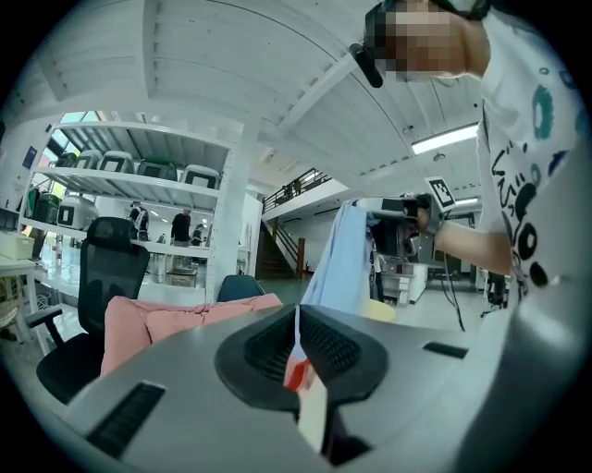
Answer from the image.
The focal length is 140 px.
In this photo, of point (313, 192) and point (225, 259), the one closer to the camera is point (225, 259).
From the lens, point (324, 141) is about 2.03 meters away.
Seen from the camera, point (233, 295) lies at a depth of 1.10 meters.
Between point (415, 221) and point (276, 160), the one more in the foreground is point (415, 221).
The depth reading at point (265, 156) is 6.67 meters.
